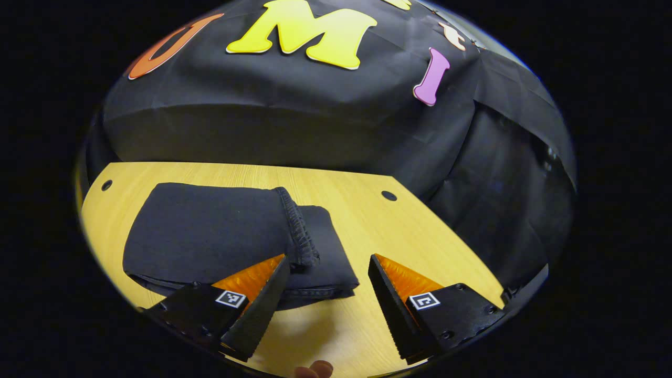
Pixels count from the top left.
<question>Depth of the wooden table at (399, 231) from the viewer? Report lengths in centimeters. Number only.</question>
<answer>35.6</answer>
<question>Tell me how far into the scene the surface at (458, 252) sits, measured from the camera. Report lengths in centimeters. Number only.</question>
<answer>35.3</answer>
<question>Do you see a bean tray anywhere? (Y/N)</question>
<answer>N.</answer>
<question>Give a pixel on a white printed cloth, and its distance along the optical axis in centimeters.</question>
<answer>White printed cloth not found.</answer>
